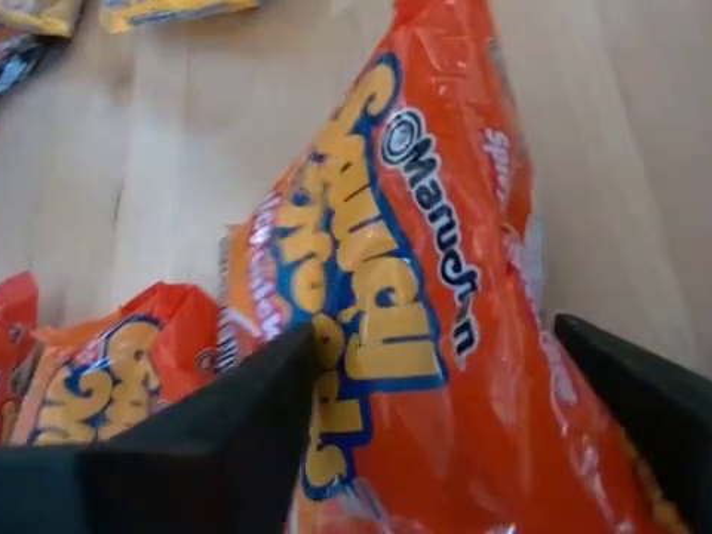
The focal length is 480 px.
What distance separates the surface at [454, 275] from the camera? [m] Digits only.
0.076
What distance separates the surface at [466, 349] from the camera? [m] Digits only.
0.072
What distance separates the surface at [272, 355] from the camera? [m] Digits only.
0.089
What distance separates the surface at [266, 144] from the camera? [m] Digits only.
0.205
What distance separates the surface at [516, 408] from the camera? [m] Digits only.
0.066
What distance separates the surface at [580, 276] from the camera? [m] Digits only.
0.119
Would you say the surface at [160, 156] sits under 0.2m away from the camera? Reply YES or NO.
NO
